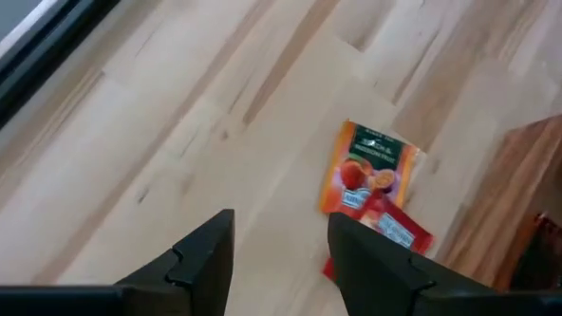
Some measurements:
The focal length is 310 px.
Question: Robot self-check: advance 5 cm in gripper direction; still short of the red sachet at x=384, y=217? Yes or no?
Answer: yes

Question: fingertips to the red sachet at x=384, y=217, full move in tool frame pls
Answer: 82 mm to the right, then 54 mm down, then 108 mm forward

